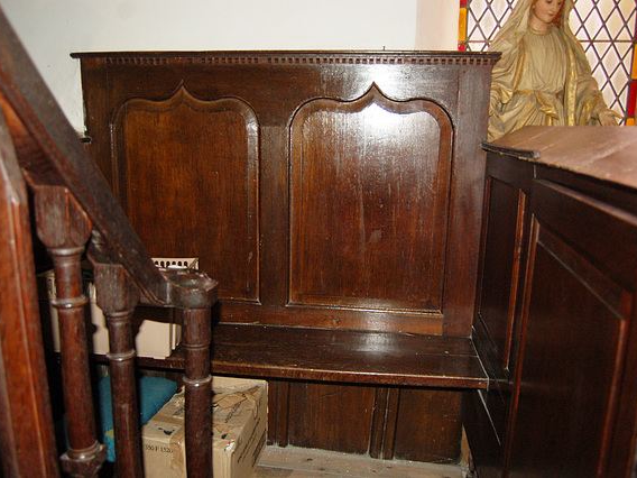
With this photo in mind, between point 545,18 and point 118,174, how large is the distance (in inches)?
71.0

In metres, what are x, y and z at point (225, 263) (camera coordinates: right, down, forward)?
(-0.37, 0.10, 2.01)

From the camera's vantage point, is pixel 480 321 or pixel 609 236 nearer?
pixel 609 236

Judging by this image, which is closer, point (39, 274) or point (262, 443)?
point (39, 274)

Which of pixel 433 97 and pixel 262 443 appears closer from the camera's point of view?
pixel 433 97

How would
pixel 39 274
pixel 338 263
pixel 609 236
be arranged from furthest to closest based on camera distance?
pixel 338 263
pixel 39 274
pixel 609 236

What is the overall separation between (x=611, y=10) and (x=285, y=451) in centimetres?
281

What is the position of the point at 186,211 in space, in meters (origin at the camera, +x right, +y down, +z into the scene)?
(-0.52, -0.11, 1.98)

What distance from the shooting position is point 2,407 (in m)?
0.58

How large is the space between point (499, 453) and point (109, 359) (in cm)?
109

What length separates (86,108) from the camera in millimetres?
1960

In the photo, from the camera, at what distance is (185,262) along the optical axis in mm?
1822

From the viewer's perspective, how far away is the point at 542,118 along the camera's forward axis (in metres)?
2.01

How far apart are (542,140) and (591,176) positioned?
0.50m

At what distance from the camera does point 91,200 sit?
0.69 metres

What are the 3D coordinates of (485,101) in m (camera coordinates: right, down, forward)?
(0.58, -0.48, 1.78)

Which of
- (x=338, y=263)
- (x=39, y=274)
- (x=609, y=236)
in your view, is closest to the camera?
(x=609, y=236)

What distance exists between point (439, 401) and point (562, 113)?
4.11 feet

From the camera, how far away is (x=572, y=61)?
6.63 feet

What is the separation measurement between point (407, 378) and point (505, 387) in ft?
1.15

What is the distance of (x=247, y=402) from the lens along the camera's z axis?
6.56 ft

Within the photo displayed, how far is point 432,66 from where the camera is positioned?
5.80ft

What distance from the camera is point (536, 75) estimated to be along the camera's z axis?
6.48ft
